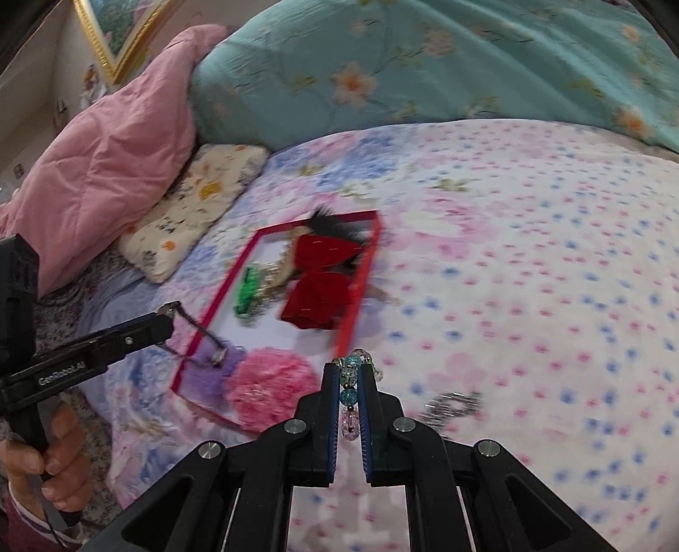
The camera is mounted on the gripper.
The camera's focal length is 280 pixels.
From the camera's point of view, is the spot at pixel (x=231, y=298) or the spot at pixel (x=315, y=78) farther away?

The spot at pixel (x=315, y=78).

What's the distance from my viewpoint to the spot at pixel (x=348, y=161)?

I'd estimate 0.527 m.

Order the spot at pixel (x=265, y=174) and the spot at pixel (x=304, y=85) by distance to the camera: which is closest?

The closer one is the spot at pixel (x=304, y=85).

